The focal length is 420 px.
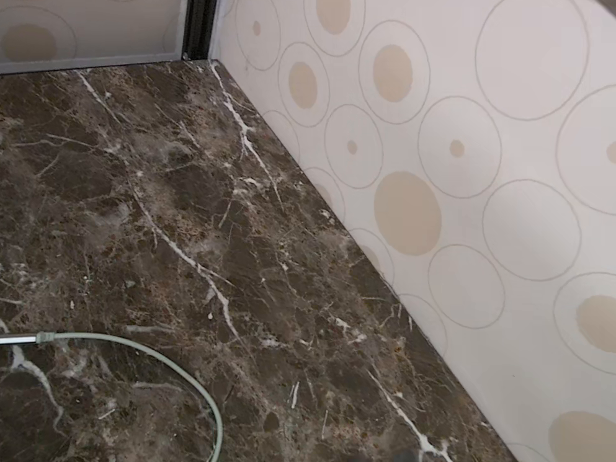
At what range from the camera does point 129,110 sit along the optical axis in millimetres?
586

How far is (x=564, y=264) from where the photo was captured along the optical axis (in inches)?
14.82

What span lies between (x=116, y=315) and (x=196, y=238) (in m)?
0.12

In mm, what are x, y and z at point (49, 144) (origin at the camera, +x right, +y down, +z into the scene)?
(-278, -90, 523)

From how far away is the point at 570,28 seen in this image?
1.021 feet

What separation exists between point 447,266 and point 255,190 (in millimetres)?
271

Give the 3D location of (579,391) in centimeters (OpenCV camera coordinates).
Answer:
(29.2, 16.2, 40.2)

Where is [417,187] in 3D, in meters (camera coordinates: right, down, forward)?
(0.135, -0.049, 0.489)

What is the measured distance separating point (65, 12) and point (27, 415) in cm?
47.0

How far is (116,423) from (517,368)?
1.346 ft

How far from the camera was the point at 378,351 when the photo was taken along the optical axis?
0.50m

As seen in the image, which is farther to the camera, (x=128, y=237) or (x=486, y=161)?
(x=128, y=237)

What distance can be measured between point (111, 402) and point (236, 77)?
1.567 feet

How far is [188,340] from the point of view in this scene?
1.467 feet

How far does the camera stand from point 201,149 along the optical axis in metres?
0.59

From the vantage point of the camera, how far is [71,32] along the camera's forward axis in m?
0.63

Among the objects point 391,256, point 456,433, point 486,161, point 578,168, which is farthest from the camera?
point 391,256

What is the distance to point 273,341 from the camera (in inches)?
18.59

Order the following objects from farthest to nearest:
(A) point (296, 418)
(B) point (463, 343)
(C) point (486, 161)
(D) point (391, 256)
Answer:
1. (D) point (391, 256)
2. (B) point (463, 343)
3. (A) point (296, 418)
4. (C) point (486, 161)

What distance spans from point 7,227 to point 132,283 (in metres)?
0.12

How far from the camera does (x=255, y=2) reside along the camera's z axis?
610 millimetres

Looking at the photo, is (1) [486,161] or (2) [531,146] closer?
(2) [531,146]

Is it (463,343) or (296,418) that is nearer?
(296,418)
